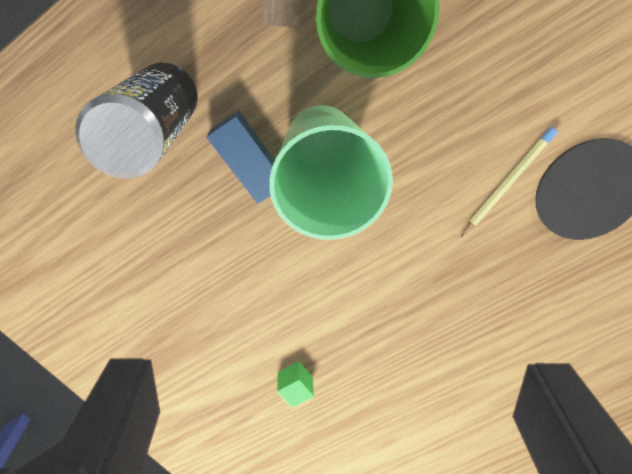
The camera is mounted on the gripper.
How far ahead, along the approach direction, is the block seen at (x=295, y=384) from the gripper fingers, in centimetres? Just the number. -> 28.1
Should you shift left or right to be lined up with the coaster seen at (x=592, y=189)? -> right
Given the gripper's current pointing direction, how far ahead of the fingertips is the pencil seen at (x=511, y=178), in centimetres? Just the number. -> 31.6
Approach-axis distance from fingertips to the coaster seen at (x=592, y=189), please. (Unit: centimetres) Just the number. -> 32.1
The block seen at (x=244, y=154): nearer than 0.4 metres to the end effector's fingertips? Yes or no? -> Yes.
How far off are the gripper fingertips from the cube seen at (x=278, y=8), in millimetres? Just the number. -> 308
